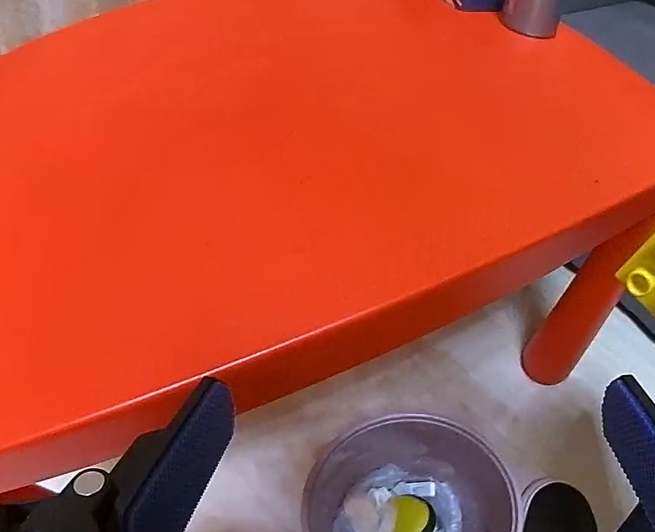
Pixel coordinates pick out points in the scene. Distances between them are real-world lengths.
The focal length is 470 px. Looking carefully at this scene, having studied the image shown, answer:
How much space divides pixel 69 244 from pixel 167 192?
6.9 cm

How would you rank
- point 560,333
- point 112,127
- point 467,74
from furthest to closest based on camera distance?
point 560,333
point 467,74
point 112,127

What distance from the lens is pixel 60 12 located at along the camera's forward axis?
92.9 centimetres

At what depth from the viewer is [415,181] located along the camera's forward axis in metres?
0.271

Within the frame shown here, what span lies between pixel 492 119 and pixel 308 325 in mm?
213

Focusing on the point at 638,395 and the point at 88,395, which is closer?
the point at 638,395

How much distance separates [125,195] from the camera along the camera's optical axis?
0.888ft

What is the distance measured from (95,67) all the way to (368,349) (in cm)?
37.8

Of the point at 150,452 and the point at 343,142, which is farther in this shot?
the point at 343,142

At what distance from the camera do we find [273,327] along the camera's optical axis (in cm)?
21.1

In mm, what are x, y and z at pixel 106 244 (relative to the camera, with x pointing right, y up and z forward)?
(-128, 11, 246)

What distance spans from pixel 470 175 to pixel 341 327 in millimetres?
132

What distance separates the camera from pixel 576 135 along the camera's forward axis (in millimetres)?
306

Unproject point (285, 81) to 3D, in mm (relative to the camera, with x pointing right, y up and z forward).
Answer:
(-37, 144, 348)

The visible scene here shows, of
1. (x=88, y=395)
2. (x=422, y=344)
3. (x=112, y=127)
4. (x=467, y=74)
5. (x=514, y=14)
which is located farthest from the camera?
(x=422, y=344)

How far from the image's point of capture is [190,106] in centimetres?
33.0

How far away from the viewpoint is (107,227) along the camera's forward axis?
0.254 metres

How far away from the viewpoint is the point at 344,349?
0.742ft

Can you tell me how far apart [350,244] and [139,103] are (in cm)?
22.7

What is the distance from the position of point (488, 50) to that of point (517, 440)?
548 millimetres

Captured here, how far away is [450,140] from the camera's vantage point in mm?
297

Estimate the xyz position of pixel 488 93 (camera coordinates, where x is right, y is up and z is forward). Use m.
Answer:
(0.125, 0.140, 0.338)
